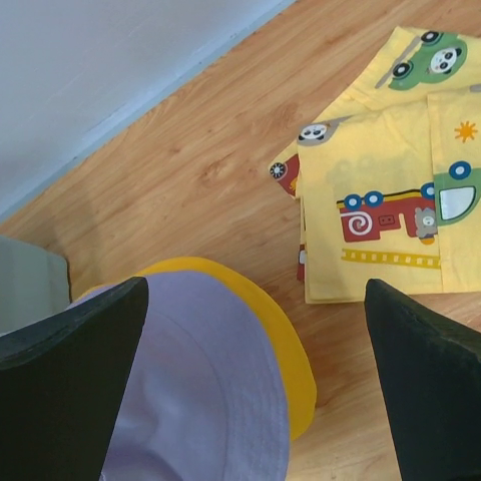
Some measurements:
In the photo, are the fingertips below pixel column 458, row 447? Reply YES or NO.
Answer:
NO.
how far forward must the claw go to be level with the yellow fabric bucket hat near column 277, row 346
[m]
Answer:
Still 0.05 m.
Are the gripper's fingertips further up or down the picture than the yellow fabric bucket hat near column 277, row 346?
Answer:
In the picture, the gripper's fingertips appear further up.
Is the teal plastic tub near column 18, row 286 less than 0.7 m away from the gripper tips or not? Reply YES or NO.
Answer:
YES
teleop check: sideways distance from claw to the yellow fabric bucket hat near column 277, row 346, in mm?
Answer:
11 mm to the right to line up with the yellow fabric bucket hat near column 277, row 346.
